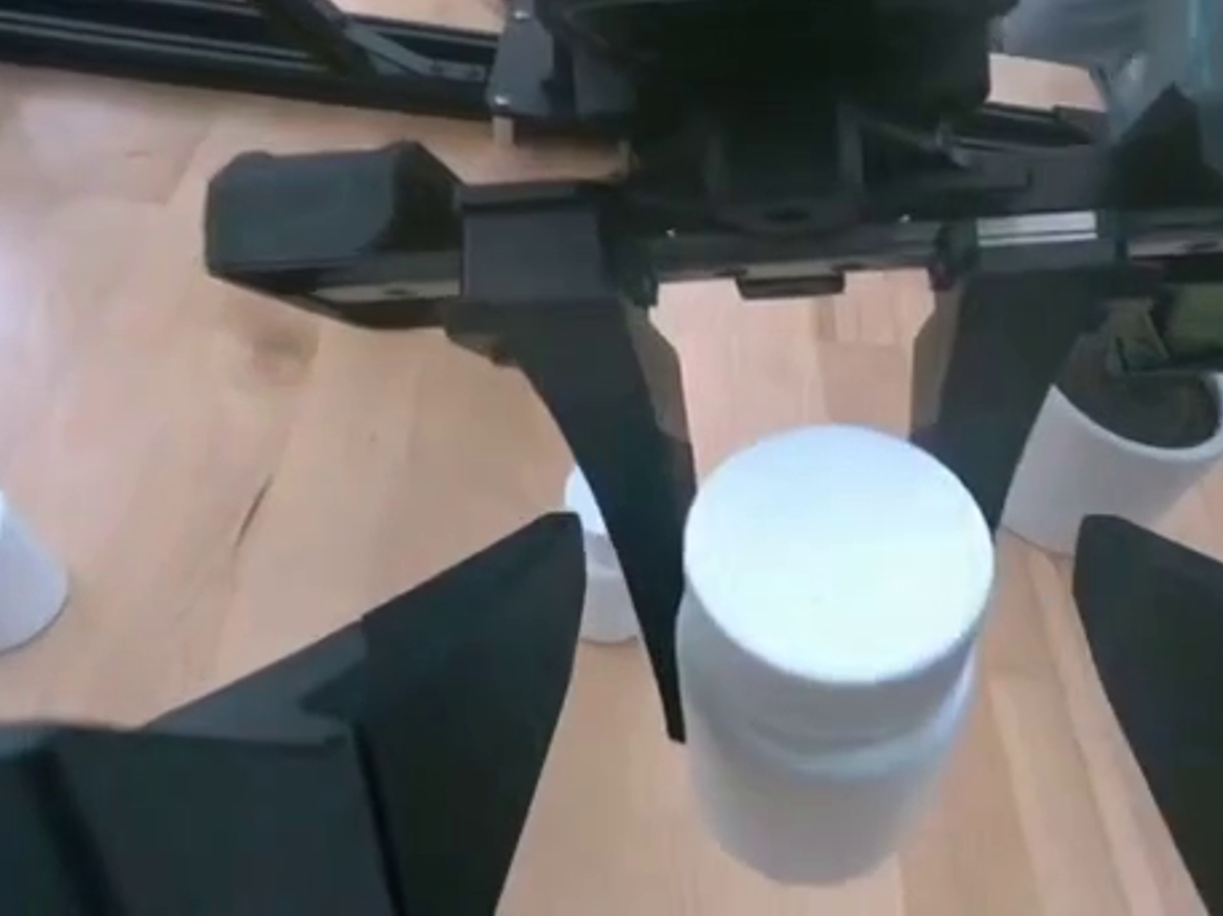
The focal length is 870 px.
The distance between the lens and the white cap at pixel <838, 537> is 9.9 centimeters.
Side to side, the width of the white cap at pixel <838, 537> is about 3.3 centimeters.
